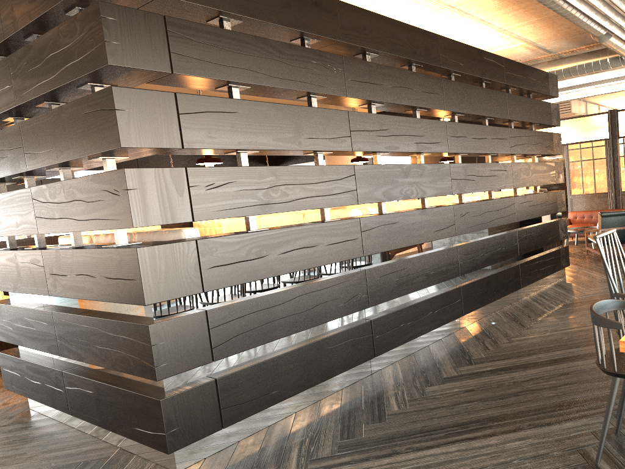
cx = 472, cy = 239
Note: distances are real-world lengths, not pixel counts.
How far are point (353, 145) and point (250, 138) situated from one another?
2.73 feet

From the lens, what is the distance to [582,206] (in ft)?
41.9

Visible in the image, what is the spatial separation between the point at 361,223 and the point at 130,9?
5.99 feet

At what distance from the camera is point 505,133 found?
561 cm

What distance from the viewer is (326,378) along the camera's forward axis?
344 cm

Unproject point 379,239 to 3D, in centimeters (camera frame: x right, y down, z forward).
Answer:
(-72, 0, 390)

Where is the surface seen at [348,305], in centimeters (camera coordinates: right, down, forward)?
(-89, 47, 362)

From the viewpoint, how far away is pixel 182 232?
2969 mm

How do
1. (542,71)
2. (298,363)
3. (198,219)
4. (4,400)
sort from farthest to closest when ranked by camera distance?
(542,71), (4,400), (298,363), (198,219)

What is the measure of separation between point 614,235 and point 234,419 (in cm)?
243

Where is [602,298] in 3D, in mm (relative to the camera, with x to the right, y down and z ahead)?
(1435, 651, 5632)

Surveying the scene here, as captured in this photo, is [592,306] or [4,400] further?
[4,400]

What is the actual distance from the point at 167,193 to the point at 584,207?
1107cm

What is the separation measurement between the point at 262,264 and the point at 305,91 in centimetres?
118

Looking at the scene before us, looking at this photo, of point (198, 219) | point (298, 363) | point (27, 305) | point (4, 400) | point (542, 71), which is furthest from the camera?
point (542, 71)

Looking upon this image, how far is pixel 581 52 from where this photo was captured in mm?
7159

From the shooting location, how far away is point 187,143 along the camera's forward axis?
2.68m

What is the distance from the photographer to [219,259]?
282 centimetres

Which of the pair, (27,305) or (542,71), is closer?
(27,305)

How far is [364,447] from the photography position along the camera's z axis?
2749 mm

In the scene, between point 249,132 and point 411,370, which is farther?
point 411,370

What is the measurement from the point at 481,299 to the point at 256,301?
2536 mm

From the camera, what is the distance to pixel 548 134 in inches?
259
